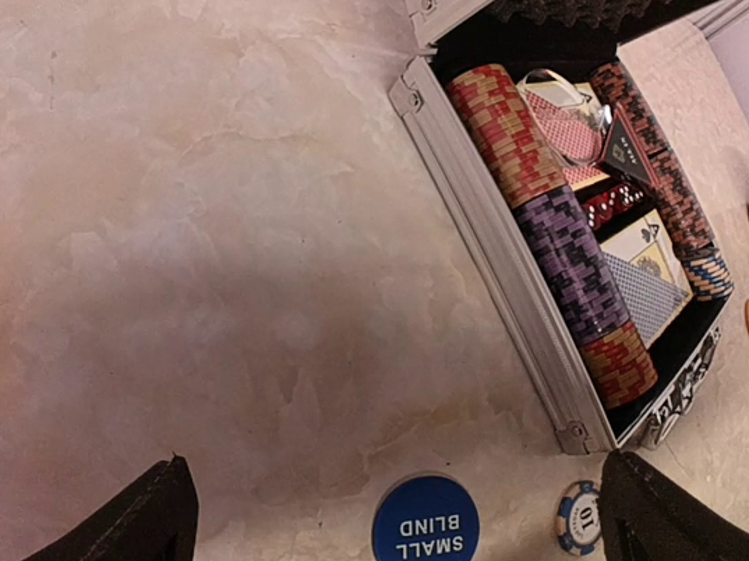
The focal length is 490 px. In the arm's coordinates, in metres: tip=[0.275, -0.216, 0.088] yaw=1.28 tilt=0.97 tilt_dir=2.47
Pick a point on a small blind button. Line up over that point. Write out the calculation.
Small blind button: at (426, 525)
Going straight down, the gripper lands at: (286, 473)
Error right in the image ≈ 0.056 m
Error up in the image ≈ -0.023 m
Image right, in the arm's axes = (cos(yaw), sin(yaw)) = (cos(1.28), sin(1.28)) = (0.287, 0.958)
Image up, in the arm's axes = (-sin(yaw), cos(yaw)) = (-0.958, 0.287)
Move = error right × image right + error up × image up = 0.056 × (0.287, 0.958) + (-0.023) × (-0.958, 0.287) = (0.038, 0.047) m
New position = tip + move = (0.275, -0.216) + (0.038, 0.047) = (0.313, -0.169) m
Distance to move = √(0.038² + 0.047²) = 0.060 m
Lined up before the move (within 0.02 m)? 0.060 ≥ 0.02, so no
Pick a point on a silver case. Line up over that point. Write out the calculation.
Silver case: at (500, 267)
Going straight down, the gripper lands at: (286, 473)
Error right in the image ≈ 0.091 m
Error up in the image ≈ 0.088 m
Image right, in the arm's axes = (cos(yaw), sin(yaw)) = (cos(1.28), sin(1.28)) = (0.287, 0.958)
Image up, in the arm's axes = (-sin(yaw), cos(yaw)) = (-0.958, 0.287)
Move = error right × image right + error up × image up = 0.091 × (0.287, 0.958) + 0.088 × (-0.958, 0.287) = (-0.058, 0.112) m
New position = tip + move = (0.275, -0.216) + (-0.058, 0.112) = (0.217, -0.104) m
Distance to move = √((-0.058)² + 0.112²) = 0.126 m
Lined up before the move (within 0.02 m)? 0.126 ≥ 0.02, so no
